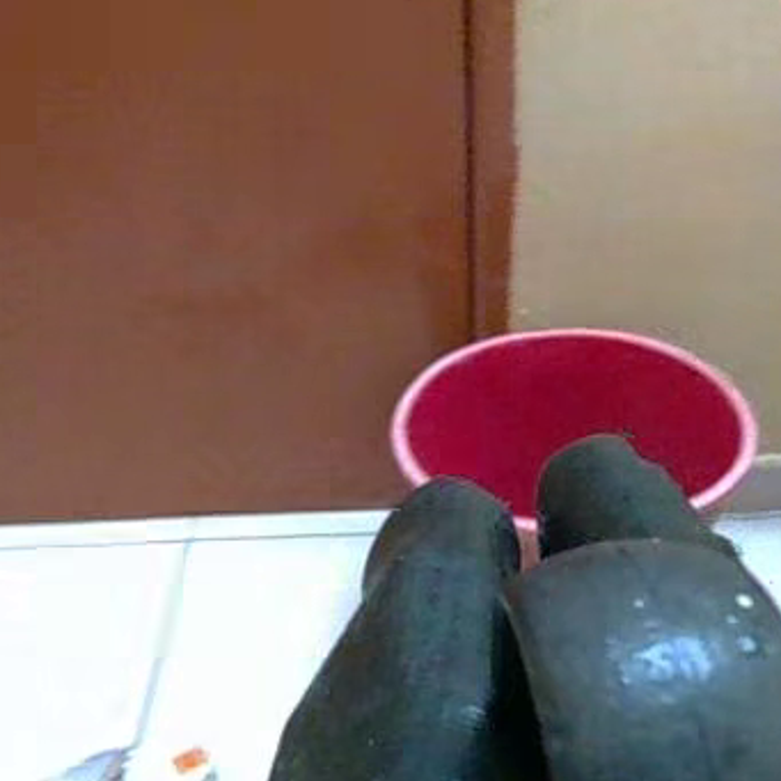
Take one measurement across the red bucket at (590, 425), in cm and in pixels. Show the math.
Real size ≈ 29.0 cm
Edge pixels: (396, 458), (744, 400)
Size in pixels = sqrt((744 - 396)^2 + (458 - 400)^2) = 353 px
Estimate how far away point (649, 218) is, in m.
0.825
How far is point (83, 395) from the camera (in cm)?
93.1
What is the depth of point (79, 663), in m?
0.906
